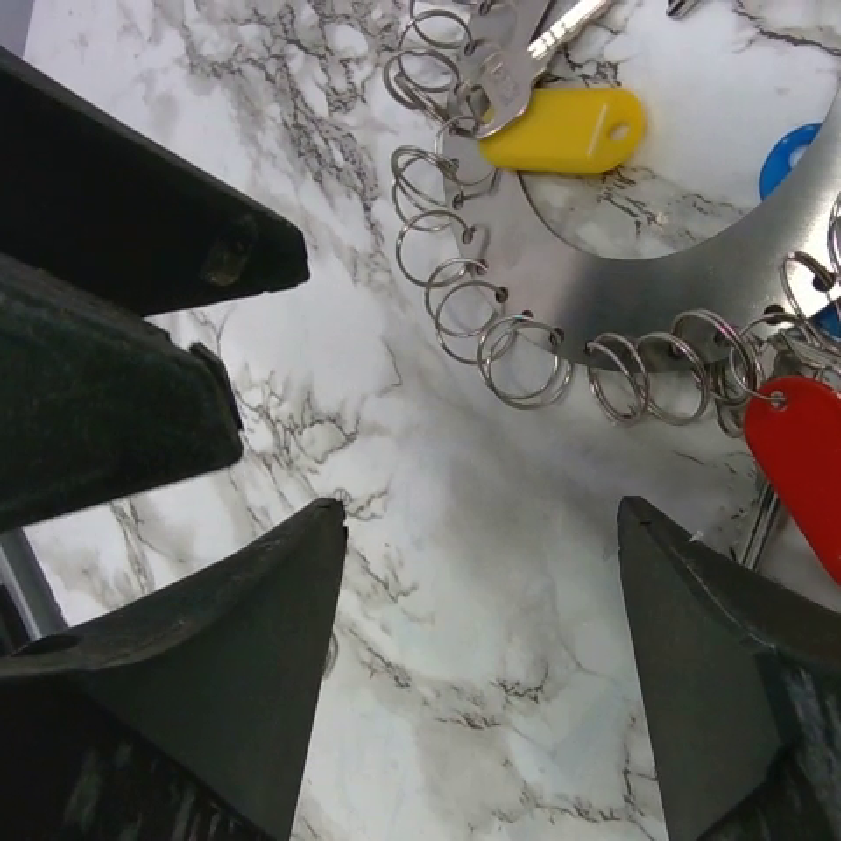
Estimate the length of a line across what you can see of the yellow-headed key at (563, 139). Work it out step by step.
Physical size ≈ 2.2 cm
Edge pixels: (563, 88), (563, 172)
Size in pixels = 172 - 88 = 84 px
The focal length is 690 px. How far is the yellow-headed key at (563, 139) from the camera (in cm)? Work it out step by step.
Depth = focal length * physical size / size in pixels = 690 * 2.2 / 84 = 18.1 cm
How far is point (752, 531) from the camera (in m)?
0.151
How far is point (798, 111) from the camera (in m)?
0.147
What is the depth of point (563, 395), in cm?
18.3
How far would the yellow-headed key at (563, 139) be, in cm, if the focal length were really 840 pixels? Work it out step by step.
Depth = focal length * physical size / size in pixels = 840 * 2.2 / 84 = 22.0 cm
